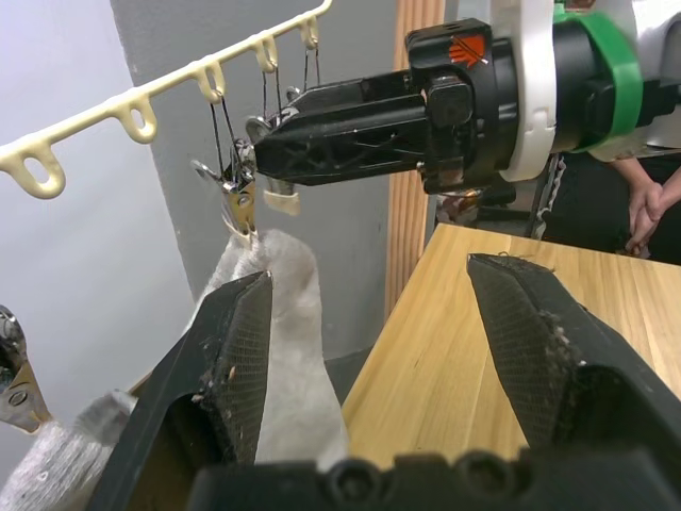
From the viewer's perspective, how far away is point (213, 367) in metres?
0.065

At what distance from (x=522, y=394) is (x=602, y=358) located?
0.020 metres

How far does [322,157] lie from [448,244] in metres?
0.417

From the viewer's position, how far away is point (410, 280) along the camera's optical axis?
469mm

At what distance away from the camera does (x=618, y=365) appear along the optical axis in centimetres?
6.1

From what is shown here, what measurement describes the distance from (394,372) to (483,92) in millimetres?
270

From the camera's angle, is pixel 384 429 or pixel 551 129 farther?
pixel 384 429

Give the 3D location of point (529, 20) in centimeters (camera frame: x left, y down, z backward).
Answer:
(-5.9, -7.3, -13.1)

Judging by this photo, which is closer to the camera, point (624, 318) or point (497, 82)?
point (497, 82)

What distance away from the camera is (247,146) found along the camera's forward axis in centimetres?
15.0

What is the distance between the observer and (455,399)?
335 millimetres

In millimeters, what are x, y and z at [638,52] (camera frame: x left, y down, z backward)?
(-96, -64, -133)

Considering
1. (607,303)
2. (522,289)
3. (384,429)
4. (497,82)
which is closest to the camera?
(522,289)

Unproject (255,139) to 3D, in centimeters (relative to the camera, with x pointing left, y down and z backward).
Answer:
(3.2, -4.0, -14.9)

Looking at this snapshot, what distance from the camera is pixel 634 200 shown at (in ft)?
2.960

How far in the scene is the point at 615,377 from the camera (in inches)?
2.40

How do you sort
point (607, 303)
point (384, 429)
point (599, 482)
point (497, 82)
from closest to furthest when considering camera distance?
point (599, 482) → point (497, 82) → point (384, 429) → point (607, 303)

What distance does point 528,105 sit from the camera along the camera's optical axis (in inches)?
5.42

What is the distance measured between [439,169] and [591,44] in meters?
0.064

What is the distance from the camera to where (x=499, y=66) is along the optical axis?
0.138 metres

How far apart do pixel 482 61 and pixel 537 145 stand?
35 millimetres

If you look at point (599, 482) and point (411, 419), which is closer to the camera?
point (599, 482)

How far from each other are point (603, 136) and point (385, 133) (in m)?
0.078
